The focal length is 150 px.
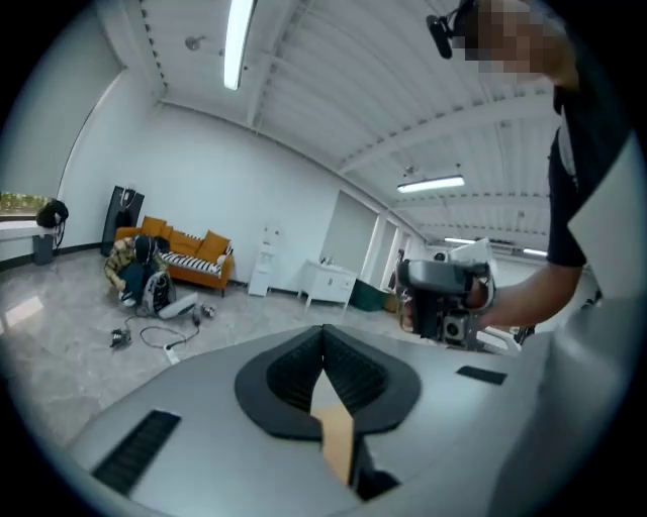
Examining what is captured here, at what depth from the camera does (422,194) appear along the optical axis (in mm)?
3173

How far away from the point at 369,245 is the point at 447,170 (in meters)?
2.714

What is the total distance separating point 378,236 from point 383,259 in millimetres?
879

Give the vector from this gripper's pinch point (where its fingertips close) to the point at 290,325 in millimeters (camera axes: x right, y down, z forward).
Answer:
(-438, 904, 1841)

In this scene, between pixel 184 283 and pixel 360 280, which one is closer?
pixel 184 283

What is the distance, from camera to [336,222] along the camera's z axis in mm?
3576

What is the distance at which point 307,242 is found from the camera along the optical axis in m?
3.242

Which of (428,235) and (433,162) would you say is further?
(428,235)

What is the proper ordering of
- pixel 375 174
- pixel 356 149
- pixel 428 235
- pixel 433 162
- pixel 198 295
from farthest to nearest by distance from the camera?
pixel 428 235 → pixel 375 174 → pixel 356 149 → pixel 433 162 → pixel 198 295

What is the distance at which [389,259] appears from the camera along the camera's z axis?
15.991 feet

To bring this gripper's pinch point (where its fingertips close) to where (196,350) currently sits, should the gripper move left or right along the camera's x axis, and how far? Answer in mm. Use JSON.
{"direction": "left", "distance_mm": 1032}

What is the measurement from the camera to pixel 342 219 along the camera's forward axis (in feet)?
12.011

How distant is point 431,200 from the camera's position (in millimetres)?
3154

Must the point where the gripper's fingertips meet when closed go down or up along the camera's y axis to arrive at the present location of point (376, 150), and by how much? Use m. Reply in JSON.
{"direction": "up", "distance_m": 1.787}

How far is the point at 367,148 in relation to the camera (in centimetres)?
236.7

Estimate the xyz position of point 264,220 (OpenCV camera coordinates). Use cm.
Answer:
(-108.9, -65.8, 274.0)

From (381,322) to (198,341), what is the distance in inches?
129.58

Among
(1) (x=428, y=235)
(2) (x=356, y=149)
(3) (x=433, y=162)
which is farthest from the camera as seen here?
(1) (x=428, y=235)

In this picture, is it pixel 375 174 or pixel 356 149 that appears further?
pixel 375 174

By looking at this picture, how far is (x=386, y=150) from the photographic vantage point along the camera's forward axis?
2.031m

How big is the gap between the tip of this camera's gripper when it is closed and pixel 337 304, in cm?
367.5

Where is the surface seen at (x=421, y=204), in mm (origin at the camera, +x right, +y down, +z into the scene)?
(2503, -1299, 3390)

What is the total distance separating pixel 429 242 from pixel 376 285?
336.5 centimetres

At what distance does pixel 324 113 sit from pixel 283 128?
93.6 centimetres

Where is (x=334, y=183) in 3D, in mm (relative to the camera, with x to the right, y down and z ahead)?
(273, -1683, 3354)

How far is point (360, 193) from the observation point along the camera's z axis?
3.781 metres

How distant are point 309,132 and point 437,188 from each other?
2838 millimetres
